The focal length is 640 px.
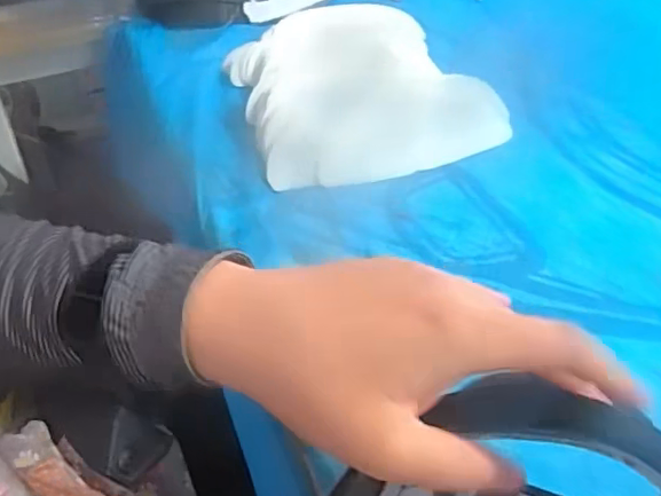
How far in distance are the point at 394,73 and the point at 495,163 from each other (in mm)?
130

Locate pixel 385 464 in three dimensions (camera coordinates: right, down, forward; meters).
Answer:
(0.019, 0.077, 0.232)

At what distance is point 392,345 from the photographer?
23.5 centimetres

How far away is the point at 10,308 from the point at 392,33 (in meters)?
0.502

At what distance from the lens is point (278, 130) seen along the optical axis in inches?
22.67

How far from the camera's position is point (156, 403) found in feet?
2.415

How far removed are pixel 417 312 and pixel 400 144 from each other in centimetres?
36.3

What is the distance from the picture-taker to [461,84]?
619 mm

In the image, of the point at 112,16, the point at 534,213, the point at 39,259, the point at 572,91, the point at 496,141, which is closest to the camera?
the point at 39,259

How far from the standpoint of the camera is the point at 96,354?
29.6 centimetres

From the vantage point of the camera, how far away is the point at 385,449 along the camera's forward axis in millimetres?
231

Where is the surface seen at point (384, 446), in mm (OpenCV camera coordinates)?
(18, 70, 231)

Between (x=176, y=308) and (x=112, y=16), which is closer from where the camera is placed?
(x=176, y=308)

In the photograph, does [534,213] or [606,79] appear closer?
[534,213]

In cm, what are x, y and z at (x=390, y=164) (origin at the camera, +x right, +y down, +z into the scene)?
(5.0, -7.3, 57.0)

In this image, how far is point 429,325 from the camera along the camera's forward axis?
0.775 feet

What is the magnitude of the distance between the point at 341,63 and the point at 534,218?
9.29 inches

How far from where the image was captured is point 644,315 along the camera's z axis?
1.584 ft

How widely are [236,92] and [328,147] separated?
0.413ft

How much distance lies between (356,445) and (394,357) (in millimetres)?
34

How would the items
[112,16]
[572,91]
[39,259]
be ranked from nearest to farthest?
[39,259]
[572,91]
[112,16]

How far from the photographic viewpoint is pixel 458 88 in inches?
24.18

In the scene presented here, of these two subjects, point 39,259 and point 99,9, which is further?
point 99,9
